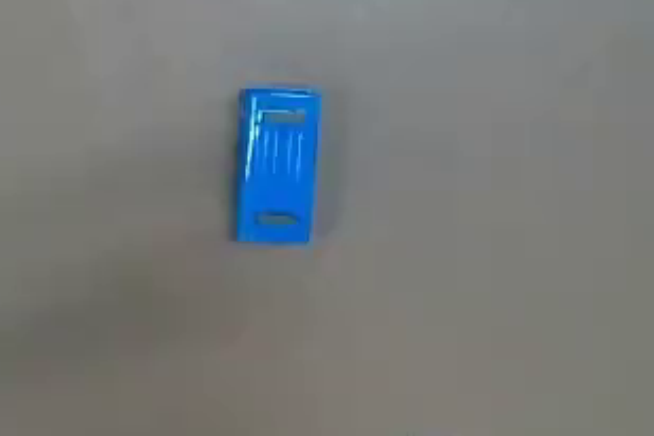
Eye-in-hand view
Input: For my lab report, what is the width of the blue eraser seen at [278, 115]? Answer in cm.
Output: 5.5 cm.
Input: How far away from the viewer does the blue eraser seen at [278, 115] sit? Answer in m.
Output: 0.569 m.
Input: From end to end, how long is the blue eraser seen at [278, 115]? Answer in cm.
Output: 10.9 cm.
